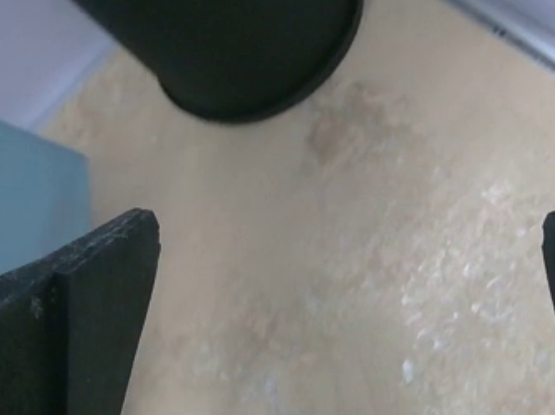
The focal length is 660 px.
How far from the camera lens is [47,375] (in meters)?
0.10

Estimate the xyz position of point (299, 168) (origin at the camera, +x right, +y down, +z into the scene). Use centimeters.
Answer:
(2.1, -3.6, 58.6)

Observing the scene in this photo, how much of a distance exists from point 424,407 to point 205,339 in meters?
0.20

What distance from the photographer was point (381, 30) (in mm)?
590

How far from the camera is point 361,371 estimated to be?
19.80 inches

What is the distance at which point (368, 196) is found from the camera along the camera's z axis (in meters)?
0.55

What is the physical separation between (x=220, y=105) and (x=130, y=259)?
48.9 centimetres

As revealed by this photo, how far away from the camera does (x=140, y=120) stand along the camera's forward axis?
2.286ft

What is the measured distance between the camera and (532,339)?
45.0 cm

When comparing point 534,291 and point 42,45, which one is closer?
point 534,291

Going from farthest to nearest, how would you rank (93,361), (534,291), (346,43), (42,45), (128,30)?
(42,45) → (346,43) → (128,30) → (534,291) → (93,361)

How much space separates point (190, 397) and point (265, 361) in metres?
0.07

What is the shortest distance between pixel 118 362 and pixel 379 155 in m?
0.44

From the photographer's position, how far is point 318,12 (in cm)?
56.3

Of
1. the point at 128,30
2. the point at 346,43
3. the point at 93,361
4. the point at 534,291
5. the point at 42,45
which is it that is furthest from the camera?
the point at 42,45

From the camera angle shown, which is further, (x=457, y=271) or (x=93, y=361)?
(x=457, y=271)

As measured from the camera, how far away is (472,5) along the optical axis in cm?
55.7

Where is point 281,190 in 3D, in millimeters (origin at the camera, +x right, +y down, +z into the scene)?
(5, -16, 588)

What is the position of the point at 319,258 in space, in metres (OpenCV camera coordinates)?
(0.036, 0.041, 0.549)

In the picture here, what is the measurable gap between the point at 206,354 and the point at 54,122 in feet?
1.14

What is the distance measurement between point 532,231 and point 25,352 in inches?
17.16

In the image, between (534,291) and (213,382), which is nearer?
(534,291)

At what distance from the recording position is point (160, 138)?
2.217ft
